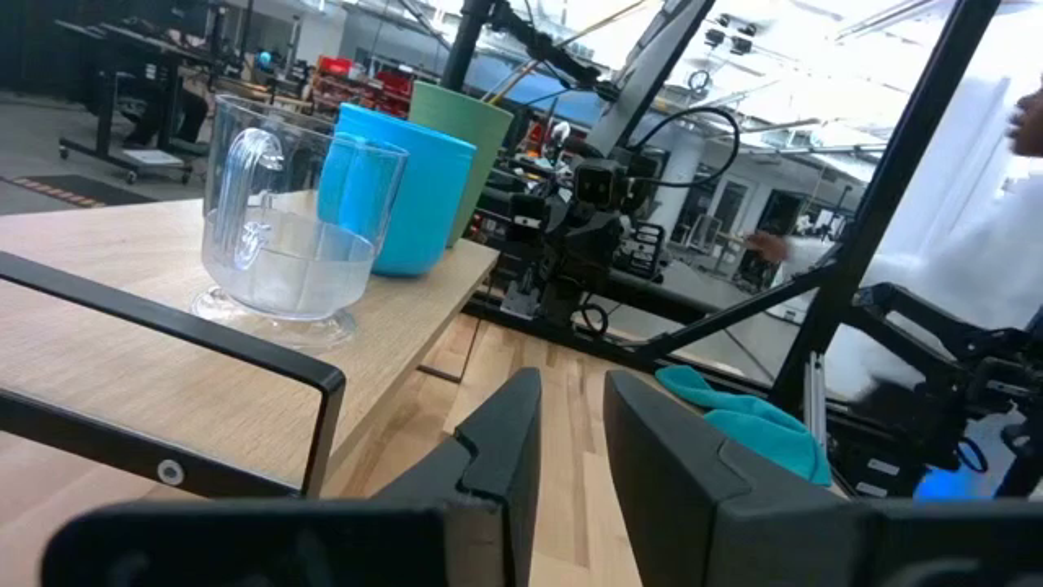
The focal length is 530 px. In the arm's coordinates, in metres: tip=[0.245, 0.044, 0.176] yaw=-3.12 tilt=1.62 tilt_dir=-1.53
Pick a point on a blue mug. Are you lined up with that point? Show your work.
Blue mug: at (432, 185)
Going straight down, the gripper lands at: (500, 578)
Offset right in the image: about -0.071 m
Offset up in the image: about 0.219 m
Image right, in the arm's axes = (cos(yaw), sin(yaw)) = (cos(-3.12), sin(-3.12)) = (-1.000, -0.022)
Image up, in the arm's axes = (-sin(yaw), cos(yaw)) = (0.022, -1.000)
Move = offset right * image right + offset up * image up = -0.071 * (-1.000, -0.022) + 0.219 * (0.022, -1.000) = (0.076, -0.217) m
New position = tip + move = (0.245, 0.044) + (0.076, -0.217) = (0.321, -0.173) m
Distance to move = sqrt(0.076^2 + (-0.217)^2) = 0.230 m
Lined up (within 0.02 m)? 0.230 >= 0.02, so no
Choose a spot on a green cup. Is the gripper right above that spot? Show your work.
Green cup: at (447, 111)
Going straight down, the gripper lands at: (500, 578)
Offset right in the image: about -0.091 m
Offset up in the image: about 0.327 m
Image right, in the arm's axes = (cos(yaw), sin(yaw)) = (cos(-3.12), sin(-3.12)) = (-1.000, -0.022)
Image up, in the arm's axes = (-sin(yaw), cos(yaw)) = (0.022, -1.000)
Move = offset right * image right + offset up * image up = -0.091 * (-1.000, -0.022) + 0.327 * (0.022, -1.000) = (0.098, -0.325) m
New position = tip + move = (0.245, 0.044) + (0.098, -0.325) = (0.343, -0.281) m
Distance to move = sqrt(0.098^2 + (-0.325)^2) = 0.339 m
Lined up (within 0.02 m)? 0.339 >= 0.02, so no
